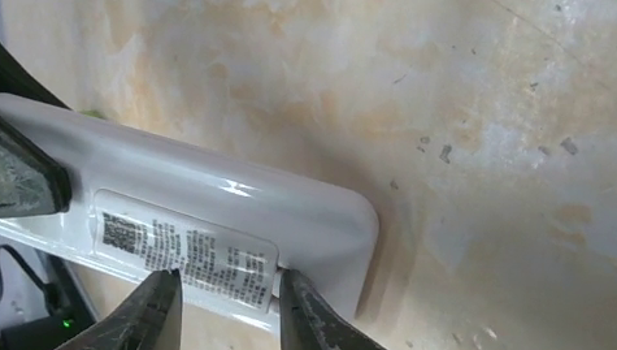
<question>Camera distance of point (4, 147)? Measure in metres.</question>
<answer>About 0.147 m.</answer>
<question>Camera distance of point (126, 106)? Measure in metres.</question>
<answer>About 0.296 m.</answer>
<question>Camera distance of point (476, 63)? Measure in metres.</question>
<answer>About 0.124 m.</answer>
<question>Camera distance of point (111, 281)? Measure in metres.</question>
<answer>About 0.395 m.</answer>
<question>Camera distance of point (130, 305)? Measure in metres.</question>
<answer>About 0.109 m.</answer>
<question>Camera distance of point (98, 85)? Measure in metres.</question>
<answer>About 0.328 m.</answer>
